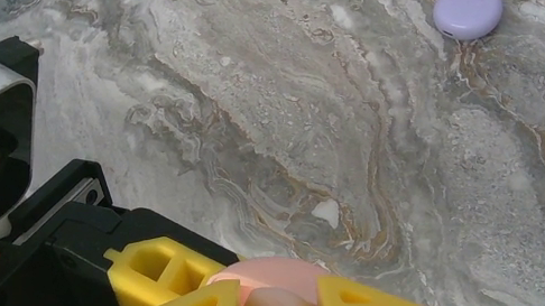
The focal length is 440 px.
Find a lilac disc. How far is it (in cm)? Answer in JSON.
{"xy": [468, 10], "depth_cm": 33.0}
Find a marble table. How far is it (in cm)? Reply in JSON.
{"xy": [361, 89], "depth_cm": 35.3}
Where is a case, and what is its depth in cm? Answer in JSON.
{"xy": [275, 272], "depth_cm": 11.0}
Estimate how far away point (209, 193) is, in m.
0.357
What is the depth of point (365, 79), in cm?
35.6
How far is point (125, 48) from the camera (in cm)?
47.1
